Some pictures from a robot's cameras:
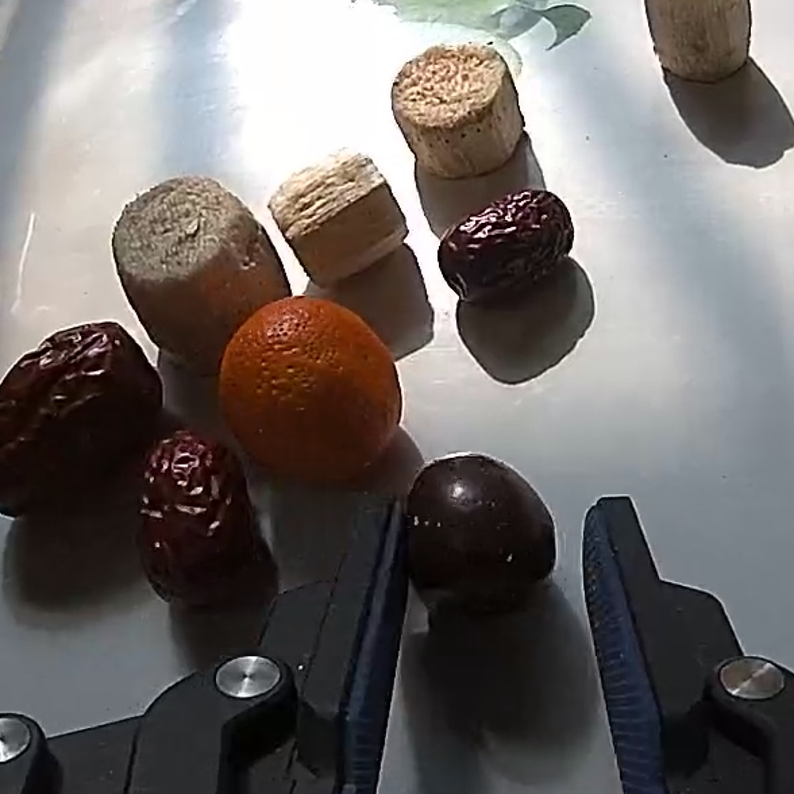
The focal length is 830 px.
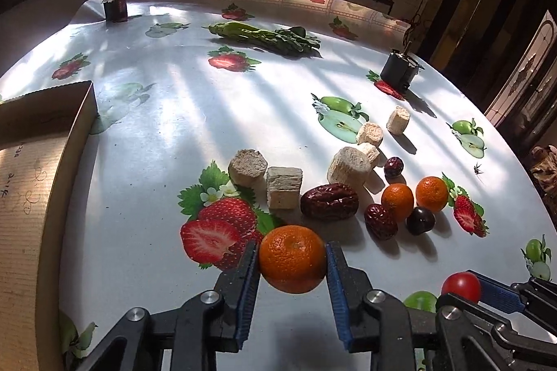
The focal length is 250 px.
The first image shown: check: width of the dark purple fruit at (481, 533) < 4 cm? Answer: yes
